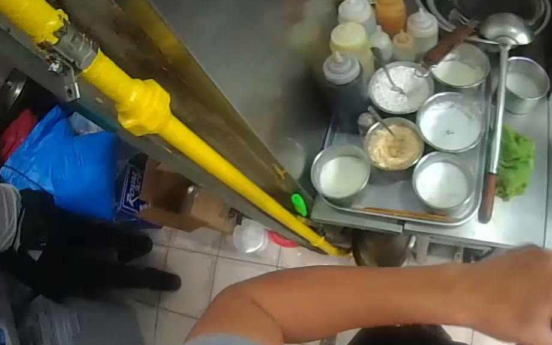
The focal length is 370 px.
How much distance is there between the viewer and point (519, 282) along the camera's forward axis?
0.767ft

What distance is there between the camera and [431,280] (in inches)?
11.24

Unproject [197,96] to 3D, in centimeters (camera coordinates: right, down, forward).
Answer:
(-10.0, -9.4, 44.5)

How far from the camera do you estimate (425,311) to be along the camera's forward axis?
27.5cm

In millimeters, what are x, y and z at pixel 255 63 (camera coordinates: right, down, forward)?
(-53, -228, 756)

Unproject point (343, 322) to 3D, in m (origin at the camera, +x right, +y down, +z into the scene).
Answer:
(0.056, 0.130, 0.300)

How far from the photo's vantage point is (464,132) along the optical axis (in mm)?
730

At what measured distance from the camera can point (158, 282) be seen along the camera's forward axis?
1.76 meters

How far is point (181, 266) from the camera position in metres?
1.72

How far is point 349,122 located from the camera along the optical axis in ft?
2.58

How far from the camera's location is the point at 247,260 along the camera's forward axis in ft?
5.38

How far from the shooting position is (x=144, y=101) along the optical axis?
0.36m
